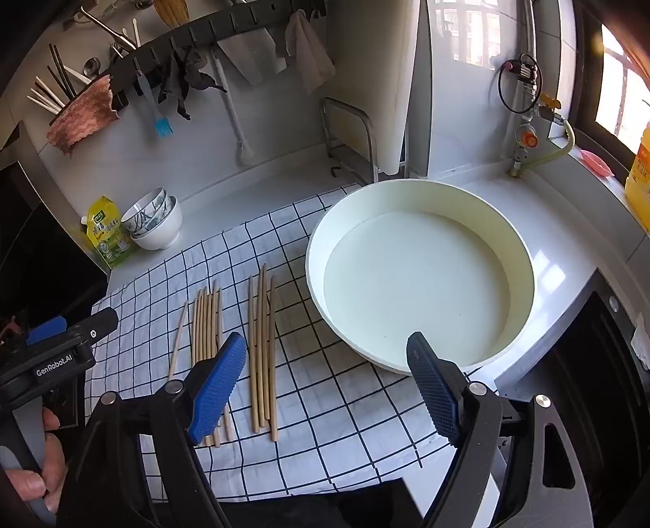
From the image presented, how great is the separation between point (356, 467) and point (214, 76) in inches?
26.51

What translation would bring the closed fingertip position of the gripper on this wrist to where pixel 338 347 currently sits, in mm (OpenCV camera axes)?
(14, 52, 176)

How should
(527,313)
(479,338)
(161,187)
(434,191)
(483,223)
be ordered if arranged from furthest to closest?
(161,187) > (434,191) > (483,223) > (479,338) > (527,313)

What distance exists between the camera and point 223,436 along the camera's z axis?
25.0 cm

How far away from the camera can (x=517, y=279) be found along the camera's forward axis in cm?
26.1

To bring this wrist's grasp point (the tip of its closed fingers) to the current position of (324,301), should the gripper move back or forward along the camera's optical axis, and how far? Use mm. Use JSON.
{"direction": "forward", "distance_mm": 183}

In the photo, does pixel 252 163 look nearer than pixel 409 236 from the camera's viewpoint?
No

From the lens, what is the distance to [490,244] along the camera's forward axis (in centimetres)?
32.2

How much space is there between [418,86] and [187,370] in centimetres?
56.8

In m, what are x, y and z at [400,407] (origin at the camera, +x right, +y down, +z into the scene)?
(0.083, 0.147, 0.245)

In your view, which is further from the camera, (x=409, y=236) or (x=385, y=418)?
(x=409, y=236)

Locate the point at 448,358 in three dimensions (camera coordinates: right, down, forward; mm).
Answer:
(137, 92, 247)

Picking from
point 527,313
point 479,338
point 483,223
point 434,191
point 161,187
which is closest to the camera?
point 527,313

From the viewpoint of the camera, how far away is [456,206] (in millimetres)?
347

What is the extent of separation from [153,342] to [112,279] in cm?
30.9

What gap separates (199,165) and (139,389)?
0.48m

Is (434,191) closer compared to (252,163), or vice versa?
(434,191)

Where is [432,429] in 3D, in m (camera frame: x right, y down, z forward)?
(0.117, 0.169, 0.221)

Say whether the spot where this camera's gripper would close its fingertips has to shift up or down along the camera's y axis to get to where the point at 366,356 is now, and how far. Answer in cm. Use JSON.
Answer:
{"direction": "down", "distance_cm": 3.5}

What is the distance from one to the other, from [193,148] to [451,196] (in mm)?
530

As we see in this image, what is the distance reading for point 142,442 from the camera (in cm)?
23.9

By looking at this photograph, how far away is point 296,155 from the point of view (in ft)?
1.83

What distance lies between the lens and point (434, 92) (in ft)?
0.93

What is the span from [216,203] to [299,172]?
8.53 inches

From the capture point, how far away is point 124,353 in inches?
13.33

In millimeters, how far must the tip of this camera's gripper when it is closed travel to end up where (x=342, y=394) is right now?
173

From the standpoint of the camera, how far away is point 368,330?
28.5cm
